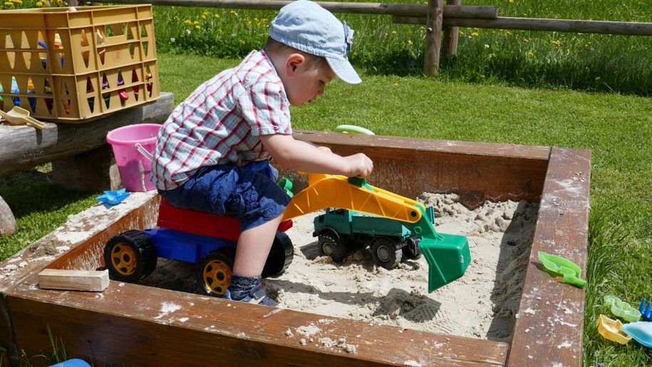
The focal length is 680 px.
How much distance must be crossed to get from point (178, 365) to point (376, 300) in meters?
0.80

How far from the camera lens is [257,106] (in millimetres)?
1982

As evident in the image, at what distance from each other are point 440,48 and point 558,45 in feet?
3.47

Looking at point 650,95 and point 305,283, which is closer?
point 305,283

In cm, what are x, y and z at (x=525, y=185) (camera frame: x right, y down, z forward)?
(83, 1, 282)

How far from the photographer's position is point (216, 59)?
6.75 metres

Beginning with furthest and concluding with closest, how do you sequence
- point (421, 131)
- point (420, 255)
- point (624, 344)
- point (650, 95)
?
point (650, 95), point (421, 131), point (420, 255), point (624, 344)

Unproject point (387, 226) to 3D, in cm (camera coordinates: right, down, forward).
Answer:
(22, 15, 242)

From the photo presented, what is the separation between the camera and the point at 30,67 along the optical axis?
10.1 feet

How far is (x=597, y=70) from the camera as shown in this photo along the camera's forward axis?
552cm

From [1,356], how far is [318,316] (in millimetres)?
918

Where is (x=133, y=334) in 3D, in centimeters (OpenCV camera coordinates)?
(-47, 37, 166)

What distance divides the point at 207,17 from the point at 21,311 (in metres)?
5.95

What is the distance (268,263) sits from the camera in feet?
7.77

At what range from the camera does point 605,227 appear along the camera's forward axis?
294 centimetres

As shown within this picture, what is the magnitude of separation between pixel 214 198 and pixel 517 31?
4.87 m

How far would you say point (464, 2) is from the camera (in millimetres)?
7793

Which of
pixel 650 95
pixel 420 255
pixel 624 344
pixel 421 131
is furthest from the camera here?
pixel 650 95

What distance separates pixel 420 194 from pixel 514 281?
776 mm

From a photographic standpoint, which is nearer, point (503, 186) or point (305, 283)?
point (305, 283)

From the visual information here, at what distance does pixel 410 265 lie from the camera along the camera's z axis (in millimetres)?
2506

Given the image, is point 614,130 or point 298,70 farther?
point 614,130

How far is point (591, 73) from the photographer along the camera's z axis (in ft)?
18.1
